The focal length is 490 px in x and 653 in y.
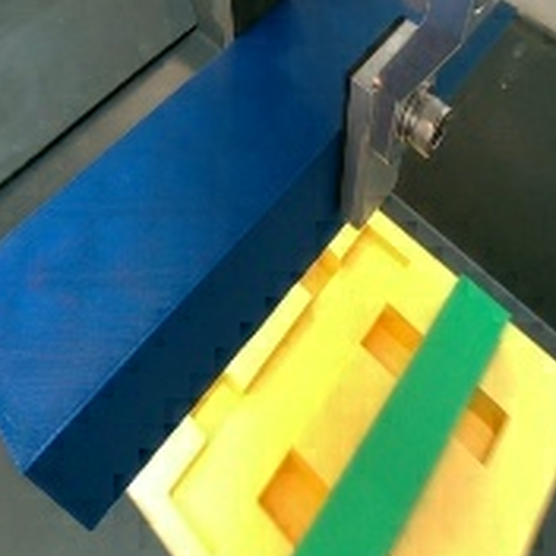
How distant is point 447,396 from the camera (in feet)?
0.95

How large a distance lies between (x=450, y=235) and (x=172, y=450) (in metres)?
0.27

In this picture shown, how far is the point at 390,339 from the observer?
36.1 centimetres

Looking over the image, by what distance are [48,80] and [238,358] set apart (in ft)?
0.99

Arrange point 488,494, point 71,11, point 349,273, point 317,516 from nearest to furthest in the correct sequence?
point 317,516
point 488,494
point 349,273
point 71,11

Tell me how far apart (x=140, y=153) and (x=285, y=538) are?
0.693 feet

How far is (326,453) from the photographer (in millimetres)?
305

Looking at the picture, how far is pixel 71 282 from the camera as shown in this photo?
0.11 metres

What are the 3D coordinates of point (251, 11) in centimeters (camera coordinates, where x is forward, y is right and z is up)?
(14.4, -0.8, 6.0)

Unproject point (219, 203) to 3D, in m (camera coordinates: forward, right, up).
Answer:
(0.121, -0.014, 0.014)

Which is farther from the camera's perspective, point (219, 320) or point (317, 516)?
point (317, 516)

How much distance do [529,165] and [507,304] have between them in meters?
0.10

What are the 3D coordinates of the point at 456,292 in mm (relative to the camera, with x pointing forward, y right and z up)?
(321, 116, -7)

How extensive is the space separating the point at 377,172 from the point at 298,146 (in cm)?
2.4

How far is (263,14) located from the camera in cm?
14.9

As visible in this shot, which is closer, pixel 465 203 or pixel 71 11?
pixel 465 203

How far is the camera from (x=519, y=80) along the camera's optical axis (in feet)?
1.09

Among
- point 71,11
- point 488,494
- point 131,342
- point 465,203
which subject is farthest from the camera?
point 71,11

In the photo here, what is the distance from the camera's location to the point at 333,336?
34.4 cm

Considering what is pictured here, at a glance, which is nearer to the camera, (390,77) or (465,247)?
(390,77)

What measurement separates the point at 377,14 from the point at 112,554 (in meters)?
0.30

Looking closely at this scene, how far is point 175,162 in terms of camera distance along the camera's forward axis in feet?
0.41

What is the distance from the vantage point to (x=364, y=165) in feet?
0.43
